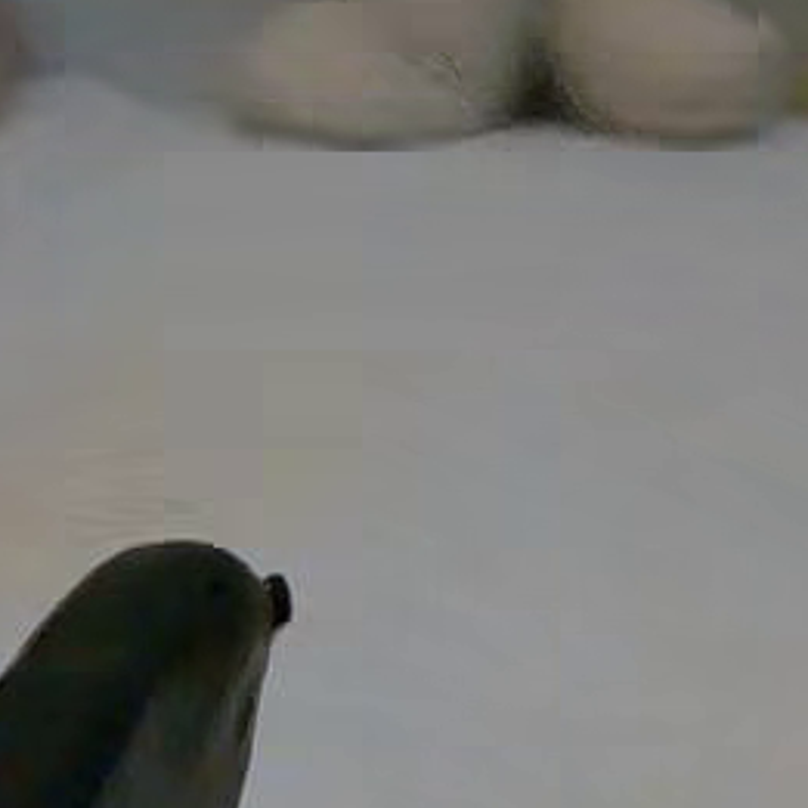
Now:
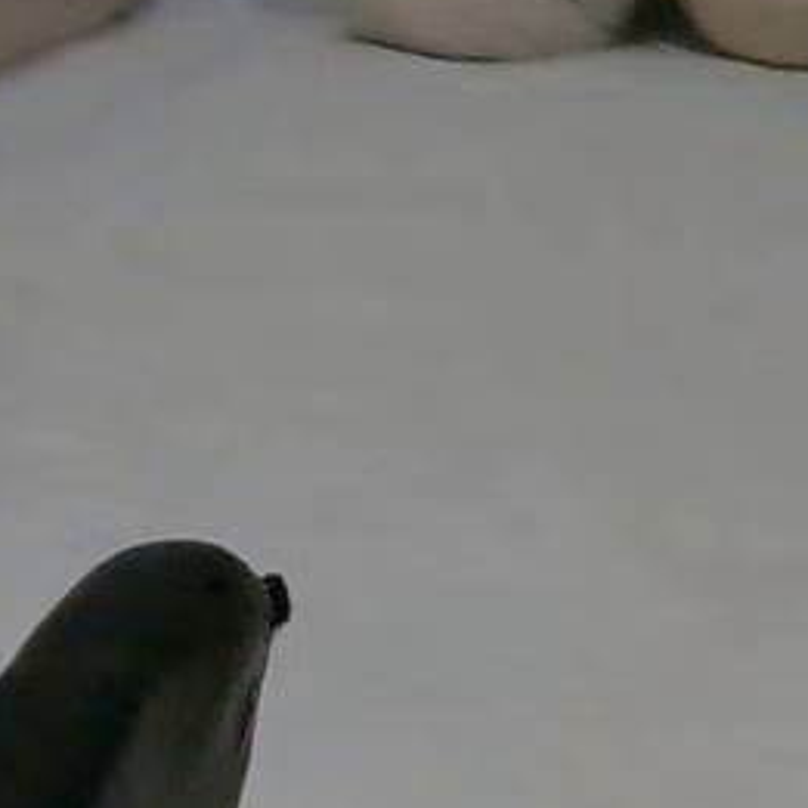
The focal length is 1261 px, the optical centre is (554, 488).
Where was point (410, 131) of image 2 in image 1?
[317, 218]
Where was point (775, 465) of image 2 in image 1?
[754, 530]
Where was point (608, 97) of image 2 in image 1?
[505, 178]
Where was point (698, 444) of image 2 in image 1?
[675, 514]
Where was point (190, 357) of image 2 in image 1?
[145, 458]
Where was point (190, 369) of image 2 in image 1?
[148, 471]
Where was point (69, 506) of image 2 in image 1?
hidden
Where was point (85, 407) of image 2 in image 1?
[45, 516]
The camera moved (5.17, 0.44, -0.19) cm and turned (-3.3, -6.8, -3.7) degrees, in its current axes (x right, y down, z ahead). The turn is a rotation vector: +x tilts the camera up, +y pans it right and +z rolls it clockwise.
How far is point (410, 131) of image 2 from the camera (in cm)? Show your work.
In image 1: (317, 218)
Lens distortion: small
Corrected for the turn = (317, 218) rotated by (3.3, 6.8, 3.7) degrees = (487, 135)
Disparity in x = 487 - 410 = 77 px
Pixels from centre = 487 - 554 = -67 px
Depth = (focal length * move right - pixels from centre * move ahead) / disparity = (1261 * 5.17 - (-67) * (-0.19)) / 77 = (6519.37 - 12.73) / 77 = 6506.64 / 77 = 84.5 cm
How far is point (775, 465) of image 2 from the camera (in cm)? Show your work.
In image 1: (754, 530)
Lens distortion: small
Corrected for the turn = (754, 530) rotated by (3.3, 6.8, 3.7) degrees = (910, 476)
Disparity in x = 910 - 775 = 135 px
Pixels from centre = 910 - 554 = 356 px
Depth = (focal length * move right - pixels from centre * move ahead) / disparity = (1261 * 5.17 - 356 * (-0.19)) / 135 = (6519.37 - (-67.64)) / 135 = 6587.01 / 135 = 48.8 cm
